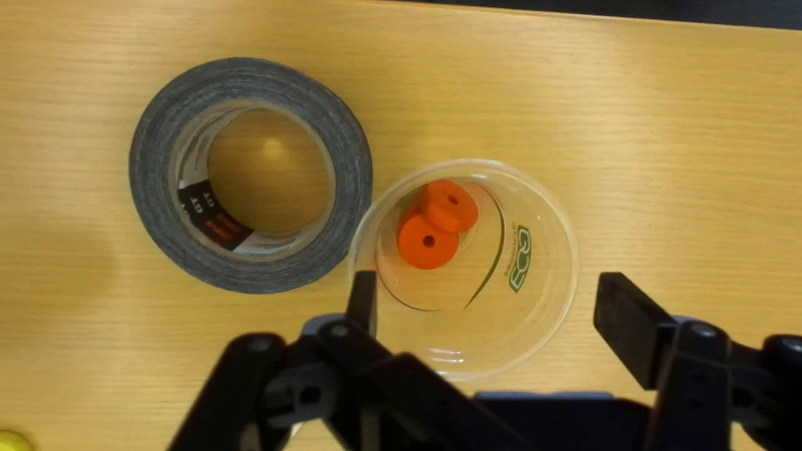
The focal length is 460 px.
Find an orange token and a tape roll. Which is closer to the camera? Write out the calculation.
Orange token: pixel (427, 243), depth ≈ 26.8 cm
Tape roll: pixel (249, 260), depth ≈ 24.2 cm
Comparison: 24.2 < 26.8
Answer: tape roll
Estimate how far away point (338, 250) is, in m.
0.244
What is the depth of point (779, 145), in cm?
29.5
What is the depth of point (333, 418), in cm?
11.7
